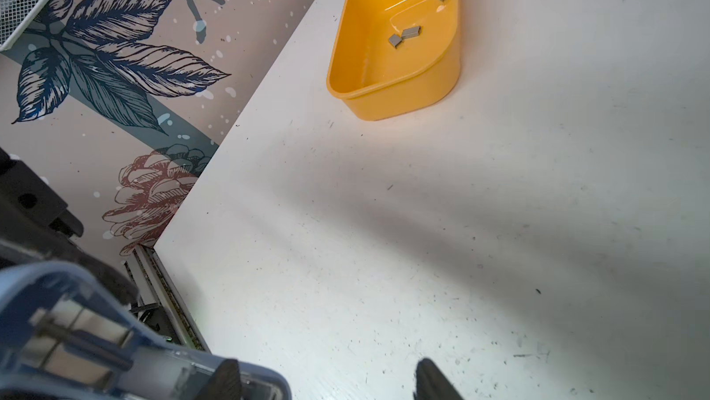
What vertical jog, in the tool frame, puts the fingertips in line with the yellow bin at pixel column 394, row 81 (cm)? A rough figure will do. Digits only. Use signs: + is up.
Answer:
+5
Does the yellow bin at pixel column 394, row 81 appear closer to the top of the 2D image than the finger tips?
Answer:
yes
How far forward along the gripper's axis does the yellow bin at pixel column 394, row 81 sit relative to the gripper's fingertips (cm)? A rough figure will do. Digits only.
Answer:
28
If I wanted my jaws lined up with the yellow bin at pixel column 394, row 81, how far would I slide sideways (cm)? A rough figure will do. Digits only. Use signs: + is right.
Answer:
+8
